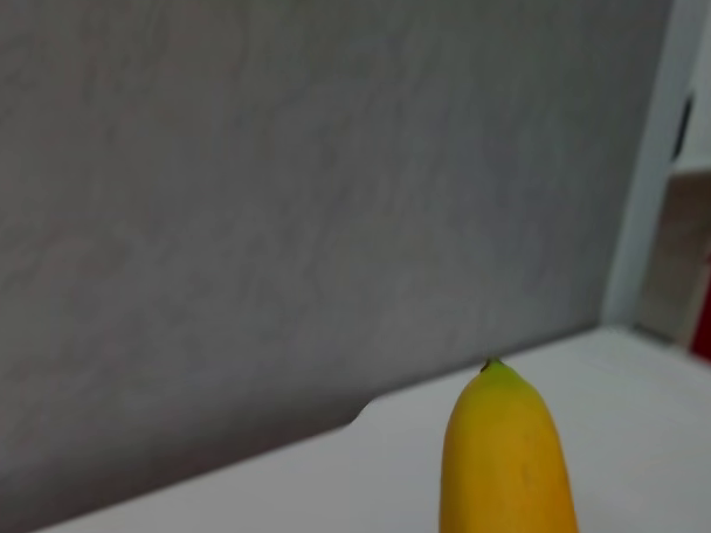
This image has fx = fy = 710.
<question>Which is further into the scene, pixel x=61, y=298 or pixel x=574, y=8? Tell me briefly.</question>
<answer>Pixel x=574, y=8 is the farther one.</answer>
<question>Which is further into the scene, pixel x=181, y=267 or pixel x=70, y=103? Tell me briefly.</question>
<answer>Pixel x=181, y=267 is the farther one.</answer>
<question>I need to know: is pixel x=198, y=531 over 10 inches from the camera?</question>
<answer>Yes.</answer>
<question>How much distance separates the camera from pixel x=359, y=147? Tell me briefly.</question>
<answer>It's 19.4 inches away.</answer>
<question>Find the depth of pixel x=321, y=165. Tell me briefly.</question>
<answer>The depth is 19.0 inches.</answer>
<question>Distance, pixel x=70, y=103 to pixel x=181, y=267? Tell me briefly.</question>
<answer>Around 4.8 inches, point to point.</answer>
